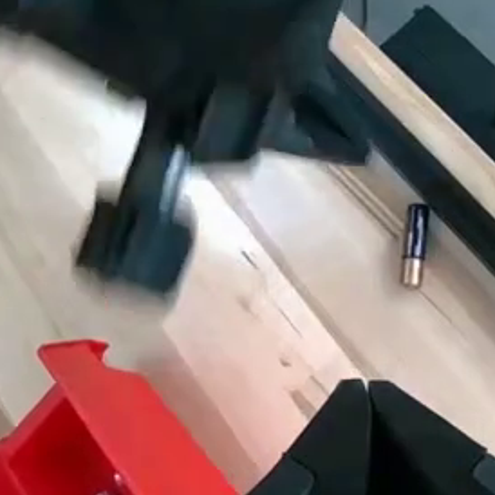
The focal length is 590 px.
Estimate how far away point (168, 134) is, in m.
0.202
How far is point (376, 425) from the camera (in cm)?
8.7
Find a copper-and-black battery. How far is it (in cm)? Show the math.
Position in the image: (418, 212)
Edge pixels: (412, 288), (418, 205)
Size in pixels = sqrt((418 - 412)^2 + (288 - 205)^2) = 83 px
Real size: about 4.9 cm
Distance = focal length * real size / size in pixels = 590 * 4.9 / 83 = 34.8 cm
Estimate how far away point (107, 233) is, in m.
0.193
